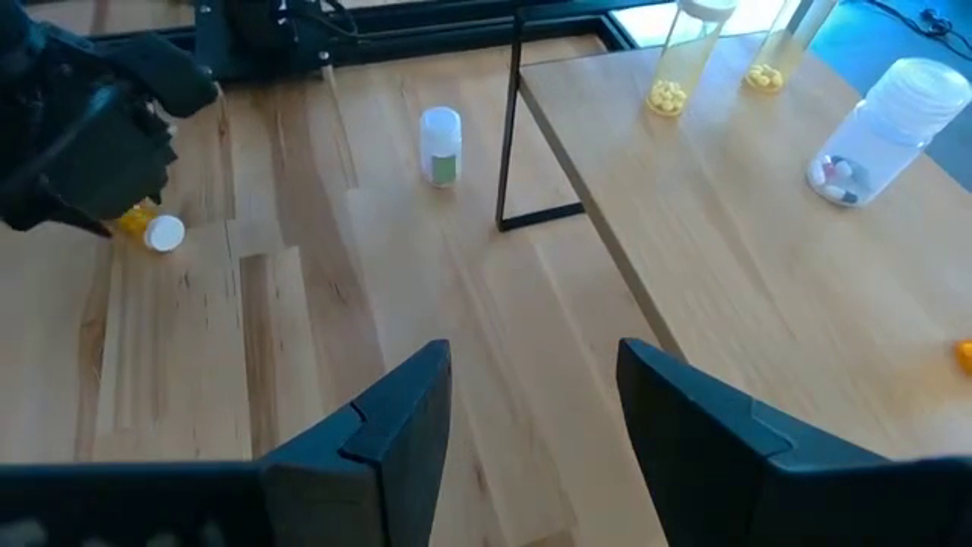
Compared with the white ribbed bottle cap located at x=919, y=96, the pale yellow bottle located at x=154, y=228 is, in distance from the camera, farther.
Looking at the image, the white ribbed bottle cap located at x=919, y=96 is positioned relative to the pale yellow bottle located at x=154, y=228 in this vertical direction: up.
Best lateral move for the gripper to clear the pale yellow bottle located at x=154, y=228: right.
Sideways direction for the white ribbed bottle cap located at x=919, y=96 to reach alignment with the gripper, in image terms: left.
